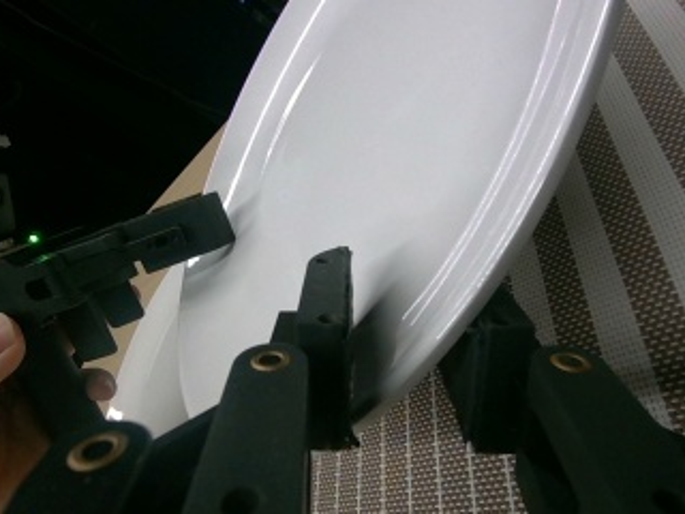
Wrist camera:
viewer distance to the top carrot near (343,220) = Not in view.
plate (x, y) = (414,140)
